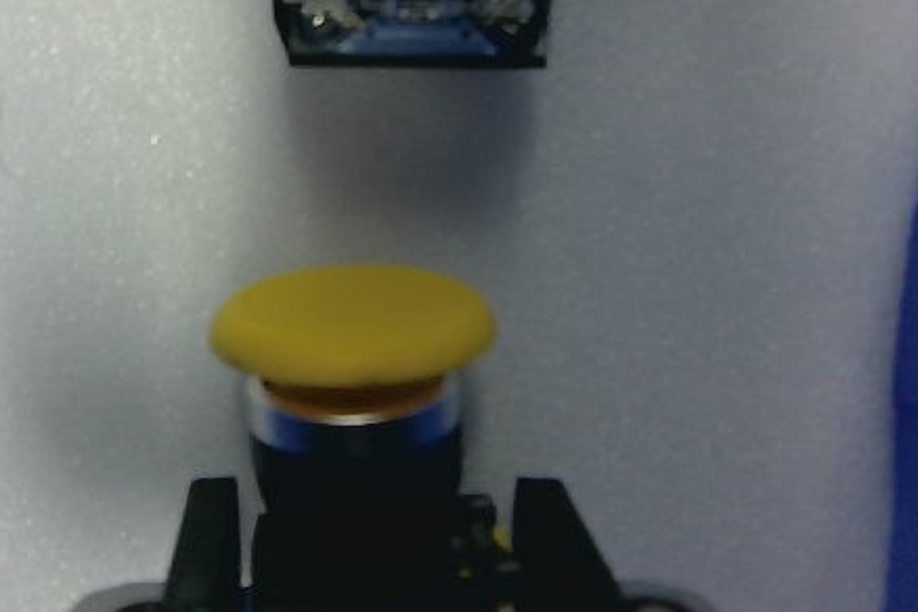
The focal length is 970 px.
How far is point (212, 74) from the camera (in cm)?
14.9
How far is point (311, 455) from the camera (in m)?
0.127
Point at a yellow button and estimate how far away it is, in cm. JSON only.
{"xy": [346, 325], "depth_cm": 13.2}
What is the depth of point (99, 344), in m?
0.154
